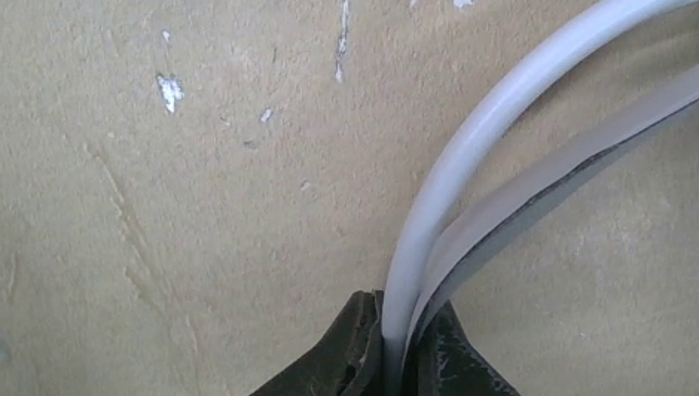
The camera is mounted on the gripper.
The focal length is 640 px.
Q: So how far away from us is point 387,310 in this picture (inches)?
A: 4.5
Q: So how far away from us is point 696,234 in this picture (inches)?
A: 5.9
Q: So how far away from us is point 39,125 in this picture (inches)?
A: 6.4
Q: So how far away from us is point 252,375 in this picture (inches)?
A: 6.9
